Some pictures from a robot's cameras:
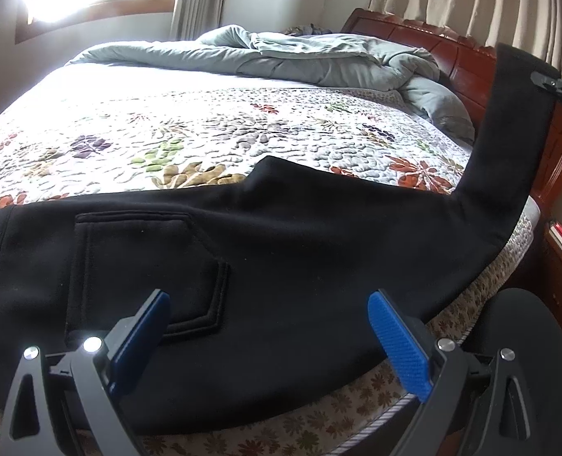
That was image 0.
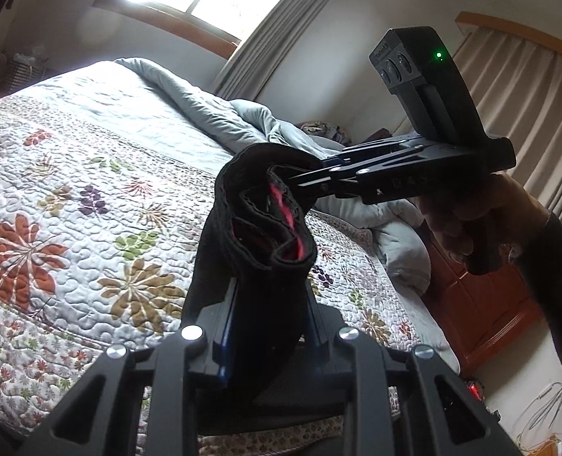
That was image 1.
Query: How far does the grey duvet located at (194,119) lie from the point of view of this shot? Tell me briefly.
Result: Maybe 1098 millimeters.
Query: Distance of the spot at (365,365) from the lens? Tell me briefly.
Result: 67 millimeters, roughly.
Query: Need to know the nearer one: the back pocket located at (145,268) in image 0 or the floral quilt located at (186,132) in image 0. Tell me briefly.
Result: The back pocket is nearer the lens.
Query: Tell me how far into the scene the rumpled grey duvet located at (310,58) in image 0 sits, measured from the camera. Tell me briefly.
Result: The rumpled grey duvet located at (310,58) in image 0 sits about 821 millimeters away.
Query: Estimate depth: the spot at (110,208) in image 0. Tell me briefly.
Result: It's about 152 millimeters away.
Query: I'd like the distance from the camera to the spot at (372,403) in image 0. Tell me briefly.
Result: The depth is 134 millimeters.
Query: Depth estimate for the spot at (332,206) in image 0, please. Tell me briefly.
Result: 257 millimeters.
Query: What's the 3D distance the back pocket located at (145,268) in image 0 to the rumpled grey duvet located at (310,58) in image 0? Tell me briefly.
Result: I'd say 990 millimeters.
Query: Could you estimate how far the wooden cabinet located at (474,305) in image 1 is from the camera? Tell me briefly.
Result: 914 millimeters from the camera.
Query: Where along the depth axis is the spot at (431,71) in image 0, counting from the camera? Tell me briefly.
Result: 886 millimeters, roughly.
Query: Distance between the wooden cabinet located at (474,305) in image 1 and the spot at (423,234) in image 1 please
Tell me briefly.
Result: approx 510 millimeters
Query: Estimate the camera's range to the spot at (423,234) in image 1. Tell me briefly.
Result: Somewhere near 1272 millimeters.
